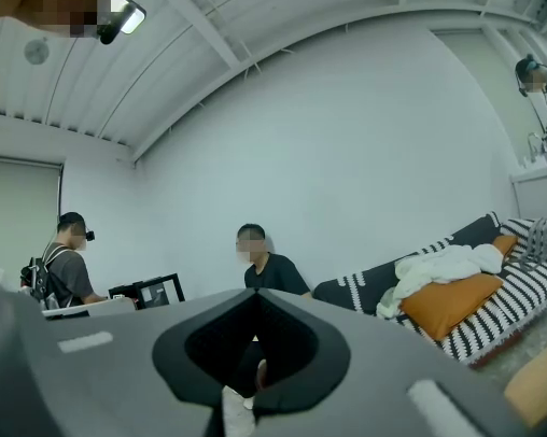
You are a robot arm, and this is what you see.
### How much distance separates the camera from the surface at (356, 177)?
1.074 m or so.

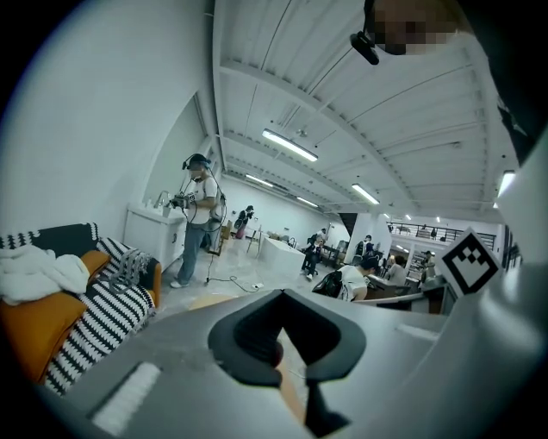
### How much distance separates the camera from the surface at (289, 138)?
2.481 m or so.

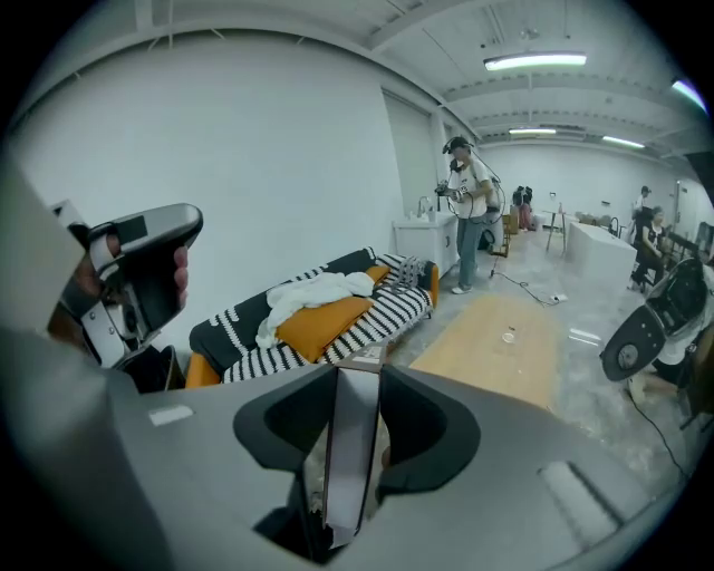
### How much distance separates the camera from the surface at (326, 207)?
1.204 m or so.

